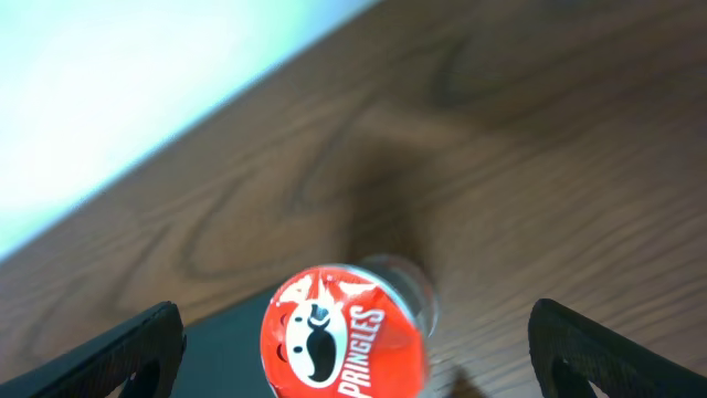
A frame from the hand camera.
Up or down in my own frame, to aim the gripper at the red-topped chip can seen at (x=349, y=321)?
Down.
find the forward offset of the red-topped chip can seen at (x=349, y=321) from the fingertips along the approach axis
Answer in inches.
About 1.8 in.
